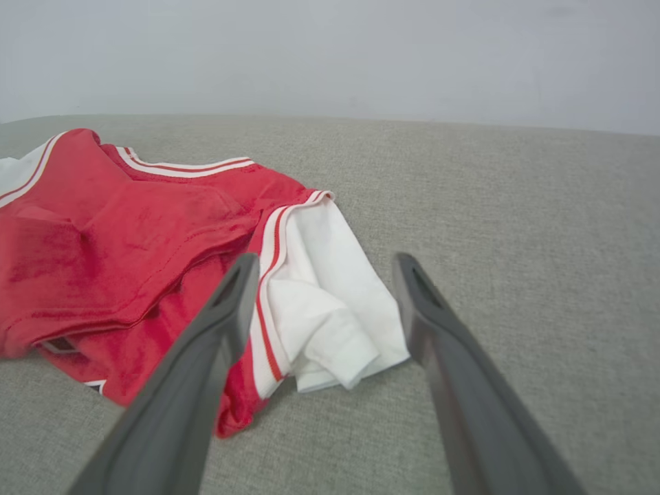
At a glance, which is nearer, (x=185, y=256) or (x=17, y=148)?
(x=185, y=256)

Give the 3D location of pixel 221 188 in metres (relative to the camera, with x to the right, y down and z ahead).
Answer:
(-0.084, -0.046, 0.259)

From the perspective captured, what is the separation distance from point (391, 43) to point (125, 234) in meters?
0.453

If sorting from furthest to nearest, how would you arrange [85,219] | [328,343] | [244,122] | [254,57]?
[254,57], [244,122], [85,219], [328,343]

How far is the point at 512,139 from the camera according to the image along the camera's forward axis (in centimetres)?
31.6

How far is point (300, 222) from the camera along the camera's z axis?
0.212m

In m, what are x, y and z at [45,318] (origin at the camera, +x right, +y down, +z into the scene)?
(-0.137, 0.034, 0.155)

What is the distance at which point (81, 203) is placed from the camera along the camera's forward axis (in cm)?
24.0

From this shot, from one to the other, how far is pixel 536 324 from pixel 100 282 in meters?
0.240

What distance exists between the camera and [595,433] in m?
0.138

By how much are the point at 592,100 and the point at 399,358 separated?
1.701 ft

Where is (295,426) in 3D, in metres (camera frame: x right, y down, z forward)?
(-0.015, 0.080, 0.149)

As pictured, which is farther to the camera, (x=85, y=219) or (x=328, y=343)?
(x=85, y=219)

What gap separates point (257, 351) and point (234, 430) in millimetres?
35

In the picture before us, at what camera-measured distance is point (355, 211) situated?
0.792 feet

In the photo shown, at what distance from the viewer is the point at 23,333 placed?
15.2 cm

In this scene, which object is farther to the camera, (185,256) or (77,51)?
(77,51)

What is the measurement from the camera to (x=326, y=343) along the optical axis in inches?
5.60

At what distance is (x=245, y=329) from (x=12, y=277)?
15.7cm

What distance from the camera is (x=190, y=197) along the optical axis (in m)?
0.216

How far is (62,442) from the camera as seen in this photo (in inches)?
6.03

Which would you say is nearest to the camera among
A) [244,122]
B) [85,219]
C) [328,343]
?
[328,343]

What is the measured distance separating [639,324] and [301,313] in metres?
0.172
